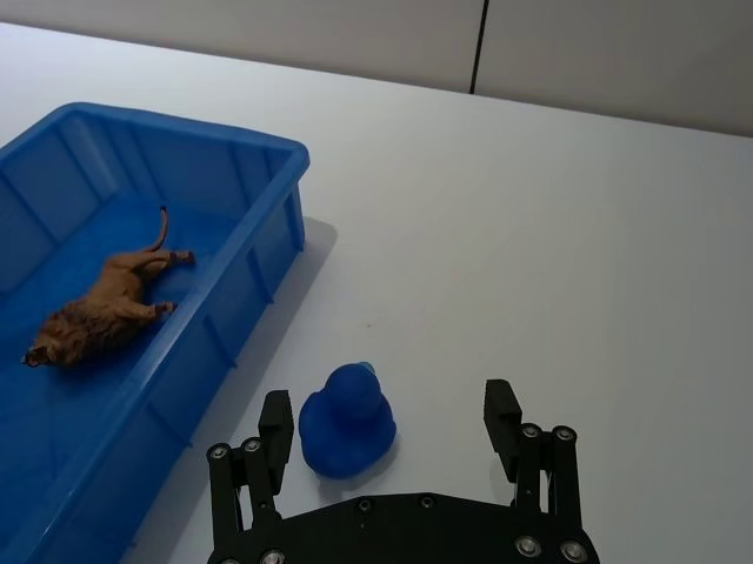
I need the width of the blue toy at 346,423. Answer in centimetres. My estimate is 4 centimetres.
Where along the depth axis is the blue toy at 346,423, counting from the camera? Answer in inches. That's 8 inches.
